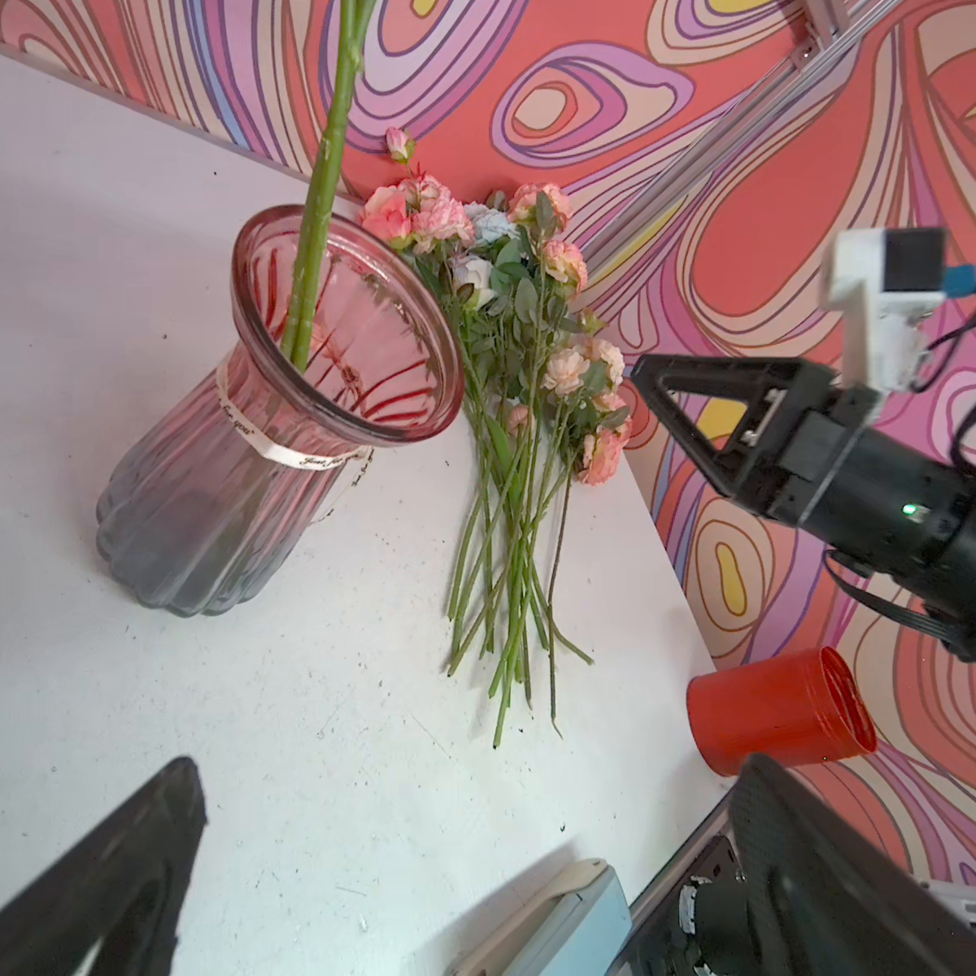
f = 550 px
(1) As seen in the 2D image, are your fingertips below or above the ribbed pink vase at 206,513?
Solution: Below
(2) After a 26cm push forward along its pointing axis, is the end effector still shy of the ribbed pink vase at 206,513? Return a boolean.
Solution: False
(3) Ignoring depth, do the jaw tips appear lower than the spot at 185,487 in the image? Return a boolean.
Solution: True
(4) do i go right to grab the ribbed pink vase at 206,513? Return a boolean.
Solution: False
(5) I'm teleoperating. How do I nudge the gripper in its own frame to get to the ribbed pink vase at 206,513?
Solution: 11.9cm to the left, then 3.8cm down, then 15.8cm forward
